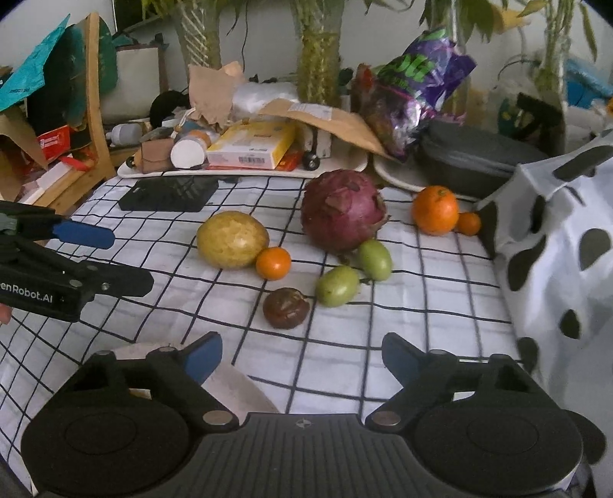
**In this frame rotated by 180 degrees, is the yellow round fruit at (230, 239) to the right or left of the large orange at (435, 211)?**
Right

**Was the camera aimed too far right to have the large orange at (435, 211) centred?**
No

